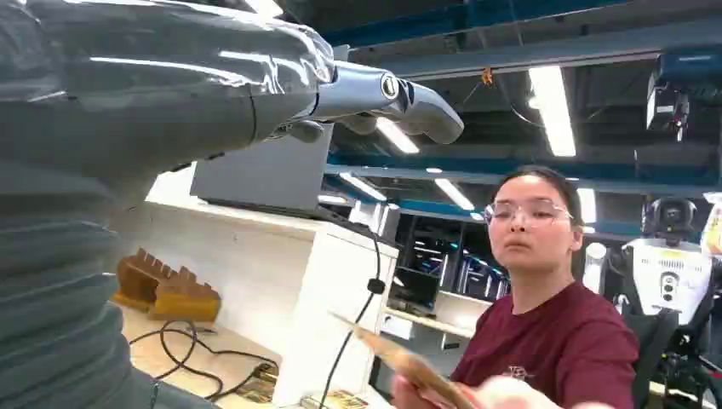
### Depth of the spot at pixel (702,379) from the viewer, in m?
About 1.490 m.

